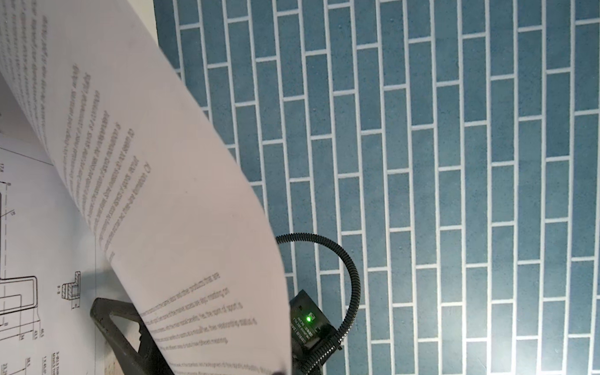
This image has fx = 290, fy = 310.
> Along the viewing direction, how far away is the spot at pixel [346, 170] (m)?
Approx. 0.510 m.
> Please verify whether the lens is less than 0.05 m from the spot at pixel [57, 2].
Nope.
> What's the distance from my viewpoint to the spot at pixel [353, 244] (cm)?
Approx. 51.2 cm.
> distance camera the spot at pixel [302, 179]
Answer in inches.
Approx. 20.1 in.
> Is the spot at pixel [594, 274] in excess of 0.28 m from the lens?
Yep.
